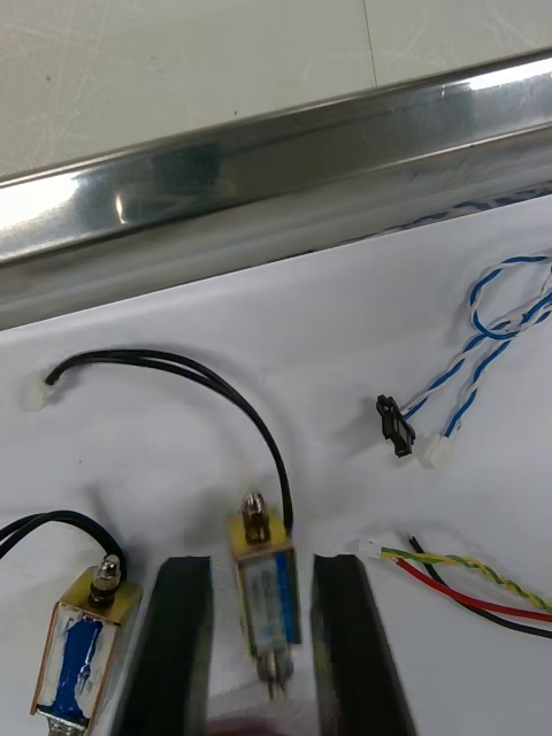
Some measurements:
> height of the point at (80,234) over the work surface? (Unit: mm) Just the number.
30
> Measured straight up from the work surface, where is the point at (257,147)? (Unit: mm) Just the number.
30
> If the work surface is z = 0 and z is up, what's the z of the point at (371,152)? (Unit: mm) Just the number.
30
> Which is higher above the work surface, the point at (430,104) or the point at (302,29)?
point at (430,104)
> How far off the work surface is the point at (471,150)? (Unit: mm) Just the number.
29
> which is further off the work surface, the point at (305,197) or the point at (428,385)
point at (305,197)
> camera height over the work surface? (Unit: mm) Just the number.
102
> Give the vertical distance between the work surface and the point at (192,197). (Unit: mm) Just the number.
30
